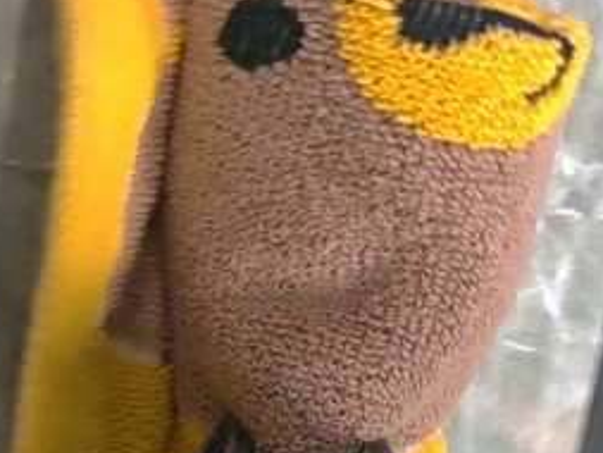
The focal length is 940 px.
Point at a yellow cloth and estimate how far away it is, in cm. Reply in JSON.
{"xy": [98, 444], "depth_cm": 13.6}
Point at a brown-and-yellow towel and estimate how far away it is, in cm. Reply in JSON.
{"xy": [301, 172], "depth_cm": 12.1}
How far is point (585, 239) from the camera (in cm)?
29.1
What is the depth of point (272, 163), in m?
0.121
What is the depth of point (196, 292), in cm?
12.8
